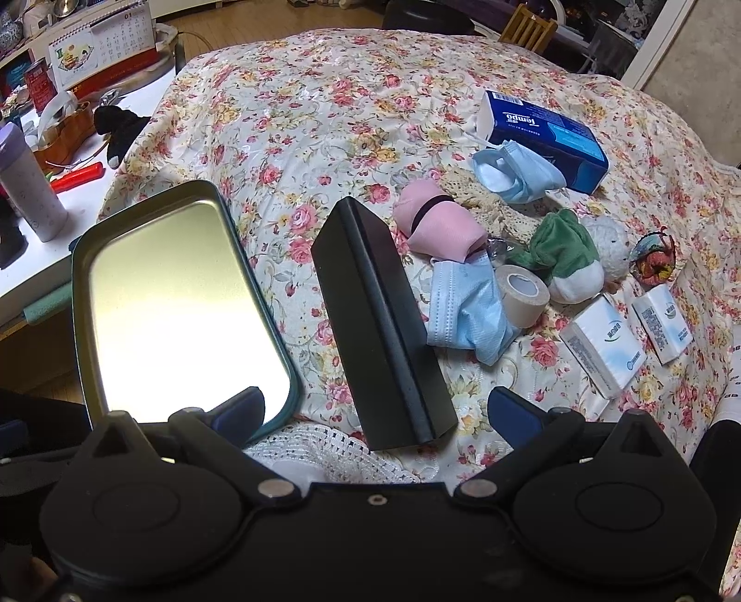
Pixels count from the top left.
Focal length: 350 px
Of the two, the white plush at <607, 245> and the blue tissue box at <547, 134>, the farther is the blue tissue box.
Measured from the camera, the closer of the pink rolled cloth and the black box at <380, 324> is the black box.
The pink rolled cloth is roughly 5.3 centimetres across.
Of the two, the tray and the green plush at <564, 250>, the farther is the tray.
